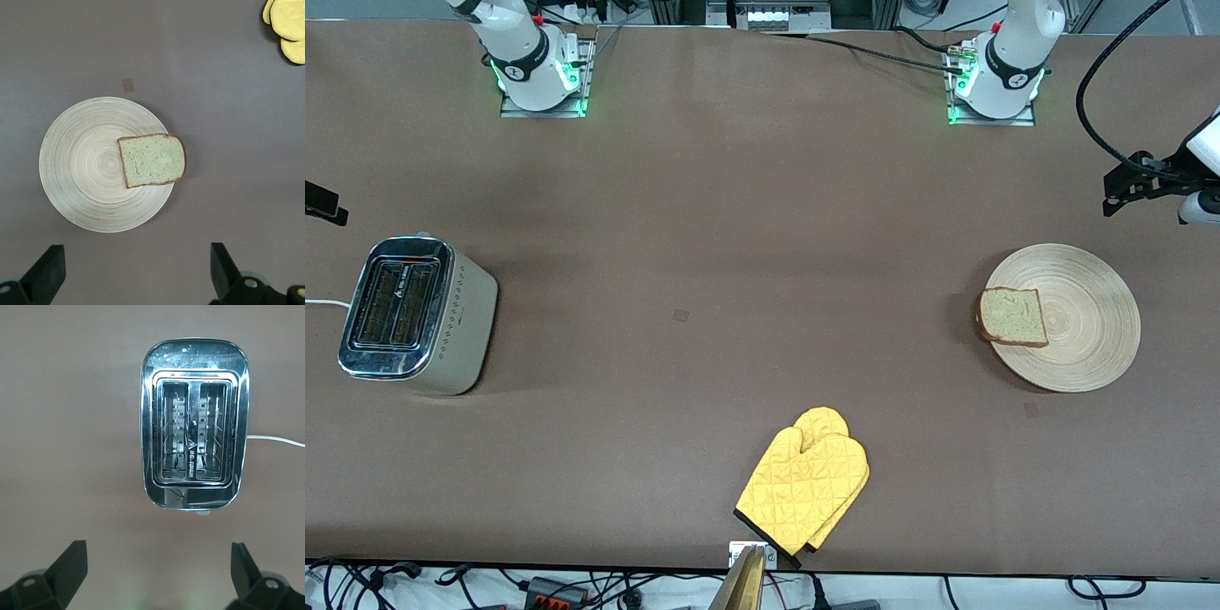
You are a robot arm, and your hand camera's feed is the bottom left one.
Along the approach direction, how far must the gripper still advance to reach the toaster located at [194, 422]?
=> 20.2 cm
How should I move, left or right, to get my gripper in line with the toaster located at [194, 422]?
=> right
